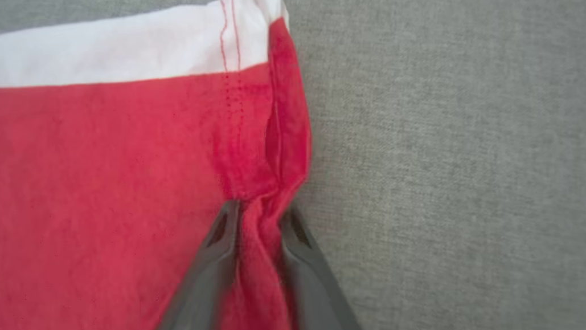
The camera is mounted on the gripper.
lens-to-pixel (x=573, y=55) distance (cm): 10.7
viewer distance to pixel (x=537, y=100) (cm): 10.2
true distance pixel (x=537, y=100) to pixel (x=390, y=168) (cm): 5.6
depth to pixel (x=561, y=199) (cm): 9.2
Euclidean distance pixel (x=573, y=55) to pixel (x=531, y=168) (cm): 4.7
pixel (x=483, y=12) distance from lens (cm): 11.4
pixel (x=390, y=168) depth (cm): 9.7
